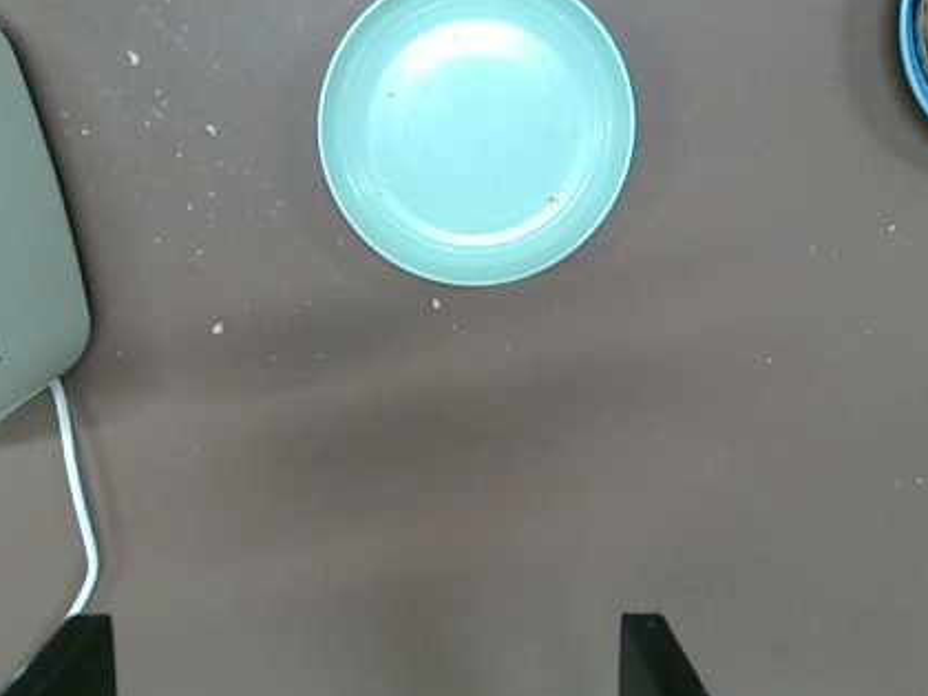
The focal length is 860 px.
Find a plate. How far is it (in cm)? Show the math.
Location: (478, 93)
Endpoints: (319, 124), (633, 124)
Span in the image = 633 - 319 = 314 px
Physical span ≈ 19.8 cm
Depth = focal length × physical span / span in the image = 860 × 19.8 / 314 = 54.2 cm
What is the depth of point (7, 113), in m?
0.503
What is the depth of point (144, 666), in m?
0.657
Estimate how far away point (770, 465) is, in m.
0.616
